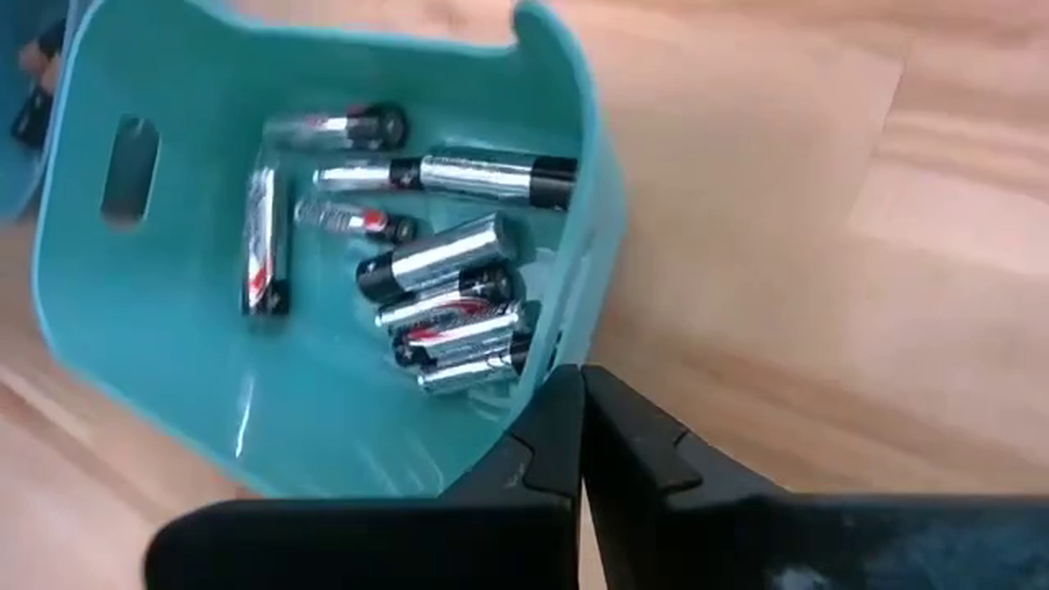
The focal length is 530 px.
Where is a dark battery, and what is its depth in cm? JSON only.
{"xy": [438, 305], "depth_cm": 16.0}
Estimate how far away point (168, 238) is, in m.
0.18
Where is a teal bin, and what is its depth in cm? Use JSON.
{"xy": [292, 402], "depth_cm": 17.5}
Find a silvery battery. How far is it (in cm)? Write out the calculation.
Pixel: (423, 263)
Edge pixels: (426, 238), (443, 282)
Span in pixels = sqrt((443 - 426)^2 + (282 - 238)^2) = 47 px
Actual span ≈ 1.4 cm
Distance from the camera = focal length * actual span / span in pixels = 530 * 1.4 / 47 = 15.8 cm
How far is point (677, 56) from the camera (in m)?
0.14
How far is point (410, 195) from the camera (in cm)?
16.9
